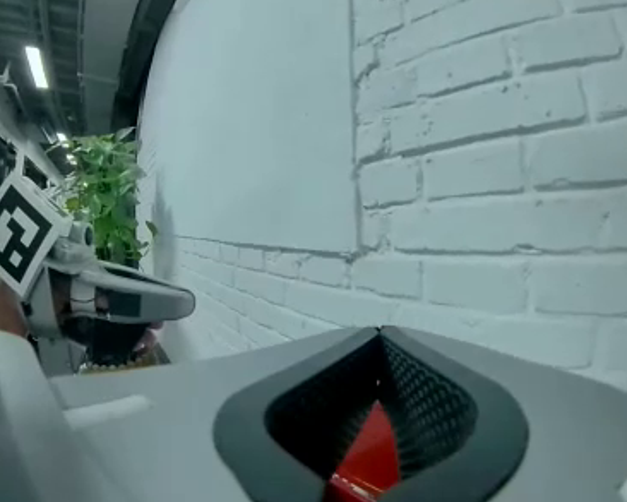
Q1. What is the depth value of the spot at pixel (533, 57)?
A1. 15.2 centimeters

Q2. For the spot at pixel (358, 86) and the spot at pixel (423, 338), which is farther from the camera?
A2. The spot at pixel (358, 86)

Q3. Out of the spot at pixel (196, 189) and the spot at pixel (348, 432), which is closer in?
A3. The spot at pixel (348, 432)

